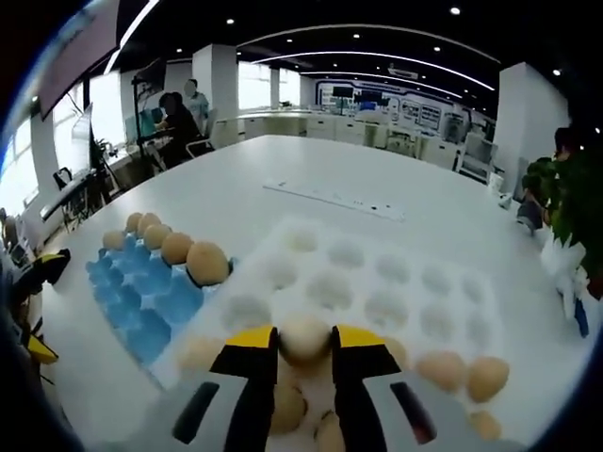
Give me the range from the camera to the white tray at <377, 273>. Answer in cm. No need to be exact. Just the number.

19

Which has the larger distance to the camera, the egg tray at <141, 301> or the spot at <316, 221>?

spot at <316, 221>

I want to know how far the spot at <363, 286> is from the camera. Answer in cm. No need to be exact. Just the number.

18

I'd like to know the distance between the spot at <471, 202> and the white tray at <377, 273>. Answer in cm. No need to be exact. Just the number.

50

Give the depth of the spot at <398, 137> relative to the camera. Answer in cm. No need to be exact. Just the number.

484

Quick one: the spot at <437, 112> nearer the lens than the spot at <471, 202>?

No.

